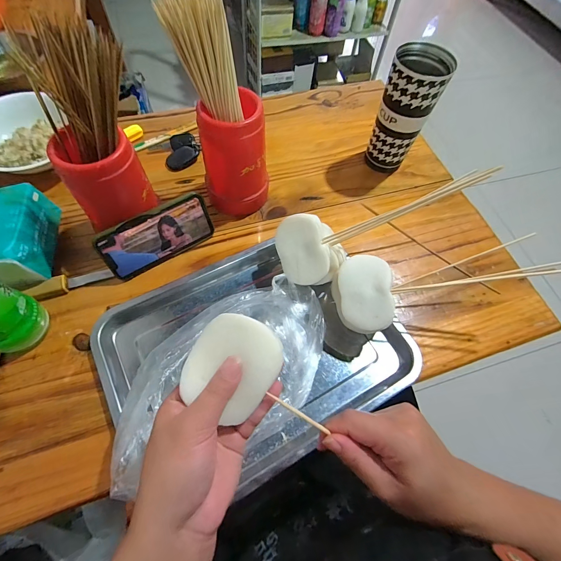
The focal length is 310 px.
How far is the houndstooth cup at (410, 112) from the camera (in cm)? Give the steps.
Edges: (434, 43), (371, 168)
Actual size ~ 22.0 cm
Size in the image = sqrt((434 - 371)**2 + (168 - 43)**2) = 140 px
Distance from the camera = focal length * actual size / size in the image = 310 * 22.0 / 140 = 48.7 cm
